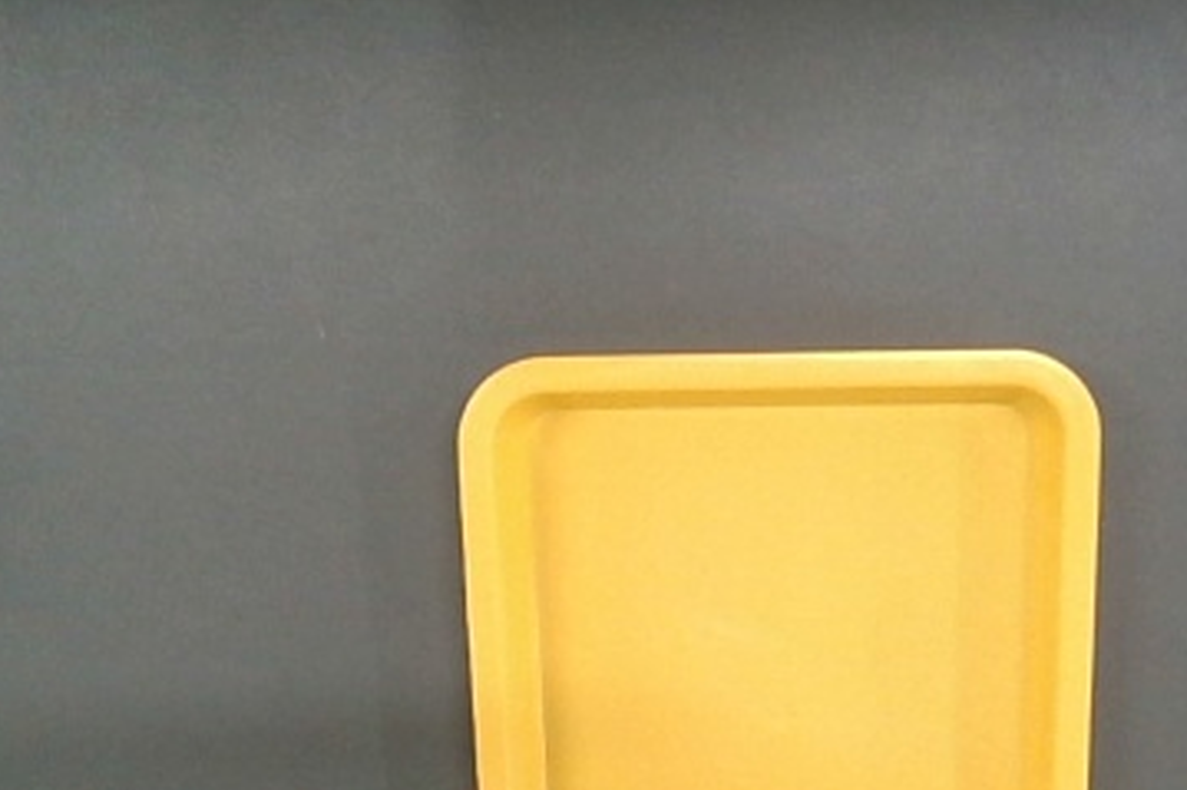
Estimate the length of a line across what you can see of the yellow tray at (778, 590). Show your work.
True size ≈ 26.1 cm
Edges: (477, 725), (1085, 717)
Apparent size = √((1085 − 477)² + (725 − 717)²) = 608 px
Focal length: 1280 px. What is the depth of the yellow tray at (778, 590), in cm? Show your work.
Distance from the camera = focal length × true size ÷ apparent size = 1280 × 26.1 ÷ 608 = 54.9 cm
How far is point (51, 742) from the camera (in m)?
0.591
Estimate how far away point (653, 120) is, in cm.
53.1
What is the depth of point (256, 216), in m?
0.543
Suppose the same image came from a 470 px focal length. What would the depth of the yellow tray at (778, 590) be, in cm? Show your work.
Distance from the camera = focal length × true size ÷ apparent size = 470 × 26.1 ÷ 608 = 20.2 cm
